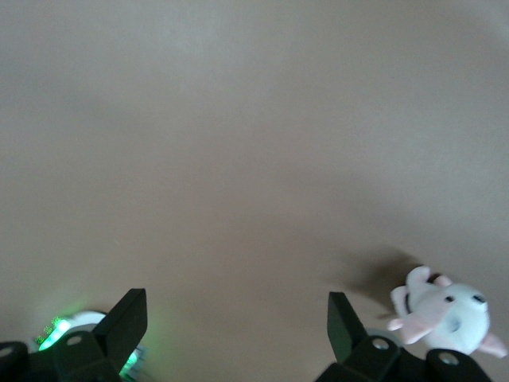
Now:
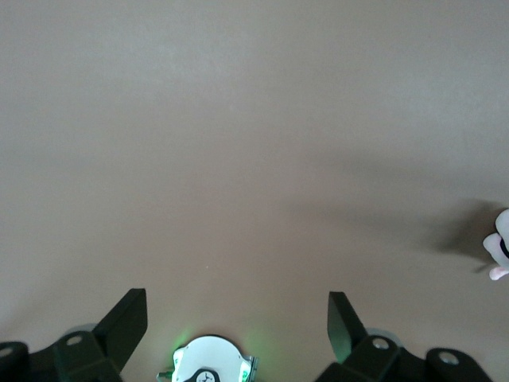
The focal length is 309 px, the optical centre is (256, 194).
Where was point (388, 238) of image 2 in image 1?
[304, 263]
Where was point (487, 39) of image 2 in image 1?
[444, 98]
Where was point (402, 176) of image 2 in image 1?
[334, 206]
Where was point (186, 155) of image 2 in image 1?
[124, 120]
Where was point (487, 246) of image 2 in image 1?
[393, 296]
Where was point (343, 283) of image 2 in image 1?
[249, 296]
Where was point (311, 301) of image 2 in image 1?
[213, 305]
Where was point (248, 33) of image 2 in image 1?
[219, 14]
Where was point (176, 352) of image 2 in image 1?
[58, 320]
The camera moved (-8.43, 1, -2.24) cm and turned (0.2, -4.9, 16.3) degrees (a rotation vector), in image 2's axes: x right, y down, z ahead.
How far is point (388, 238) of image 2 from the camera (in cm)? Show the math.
Match in image 1: (304, 263)
Lens distortion: small
With the camera's turn undone = (304, 263) rotated by (-0.2, 4.9, -16.3) degrees = (349, 245)
Parallax in x = 349 - 388 = -39 px
Pixels from centre = 349 - 256 = 93 px
Depth = (focal length · move right - pixels from centre · move ahead) / parallax = (309 · (-8.43) - 93 · (-2.24)) / (-39) = (-2604.87 - (-208.32)) / (-39) = -2396.55 / (-39) = 61.5 cm
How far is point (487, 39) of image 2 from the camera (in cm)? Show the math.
Match in image 1: (444, 98)
Lens distortion: small
With the camera's turn undone = (444, 98) rotated by (-0.2, 4.9, -16.3) degrees = (444, 39)
Parallax in x = 444 - 487 = -43 px
Pixels from centre = 444 - 256 = 188 px
Depth = (focal length · move right - pixels from centre · move ahead) / parallax = (309 · (-8.43) - 188 · (-2.24)) / (-43) = (-2604.87 - (-421.12)) / (-43) = -2183.75 / (-43) = 50.8 cm
